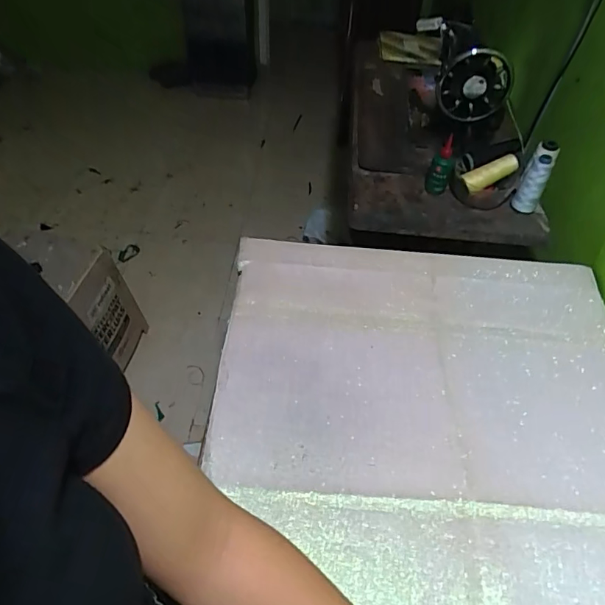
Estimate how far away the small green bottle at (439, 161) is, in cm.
93.3
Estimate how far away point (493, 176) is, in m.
0.899
